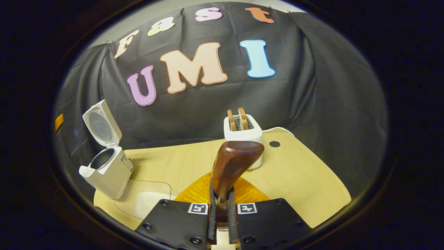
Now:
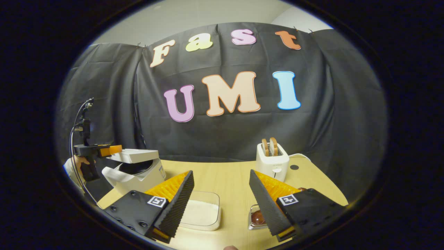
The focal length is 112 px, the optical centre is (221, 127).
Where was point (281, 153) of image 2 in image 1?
[252, 126]
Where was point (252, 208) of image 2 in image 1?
hidden
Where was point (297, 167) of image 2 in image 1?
[278, 144]
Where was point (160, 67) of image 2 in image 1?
[123, 55]
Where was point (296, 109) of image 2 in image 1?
[270, 77]
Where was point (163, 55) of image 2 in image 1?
[126, 45]
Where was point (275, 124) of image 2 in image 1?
[247, 94]
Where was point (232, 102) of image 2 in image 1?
[195, 75]
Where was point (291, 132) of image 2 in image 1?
[266, 102]
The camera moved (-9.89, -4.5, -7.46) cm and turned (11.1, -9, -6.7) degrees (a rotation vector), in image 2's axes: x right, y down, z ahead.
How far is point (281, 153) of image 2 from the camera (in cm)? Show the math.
Same point in image 1: (252, 126)
Lens distortion: too large to triangulate
Estimated depth ≈ 44.2 cm
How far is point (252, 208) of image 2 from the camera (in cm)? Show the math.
Same point in image 1: hidden, so can't triangulate
Estimated depth ≈ 30.5 cm
